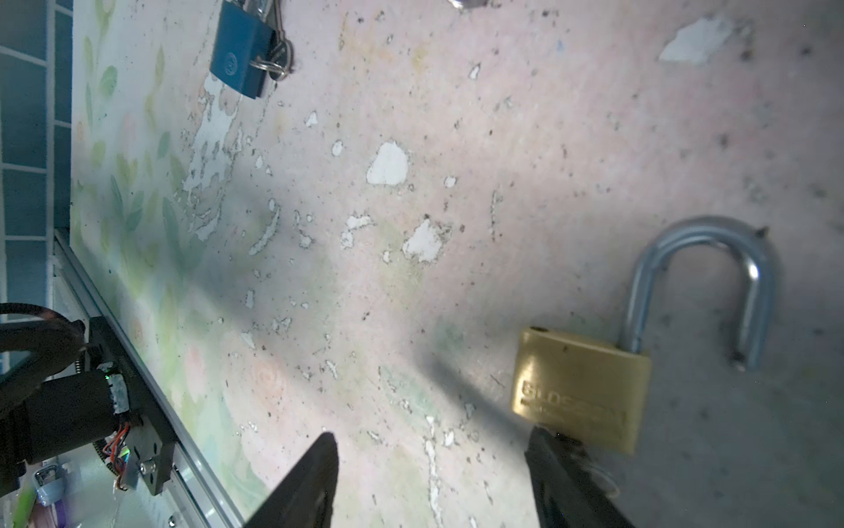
After swapping the positions of the brass padlock at (x=581, y=380) and the blue padlock at (x=244, y=35) in an editor, which side of the blue padlock at (x=244, y=35) is the brass padlock at (x=581, y=380) on, right or left?
left
If the brass padlock at (x=581, y=380) and the blue padlock at (x=244, y=35) swapped places, on which side of the blue padlock at (x=244, y=35) would the brass padlock at (x=581, y=380) then be in the image, left or right?
left
A gripper starting at the camera moves straight at a fixed speed. Which of the blue padlock at (x=244, y=35) or the brass padlock at (x=581, y=380) takes more time to reach?
the blue padlock
